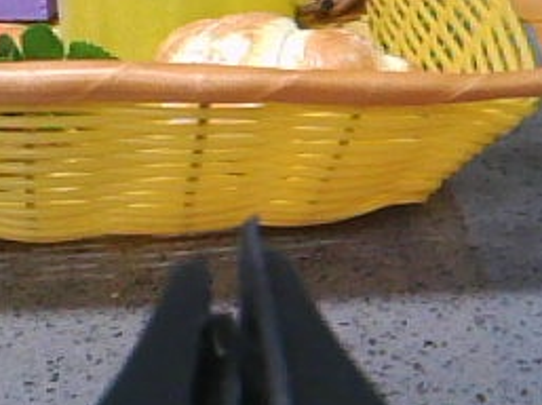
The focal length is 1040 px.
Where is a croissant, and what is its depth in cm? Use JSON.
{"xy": [249, 36], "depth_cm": 33.0}
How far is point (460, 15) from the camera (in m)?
0.39
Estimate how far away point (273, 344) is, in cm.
9.1
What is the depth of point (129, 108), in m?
0.27
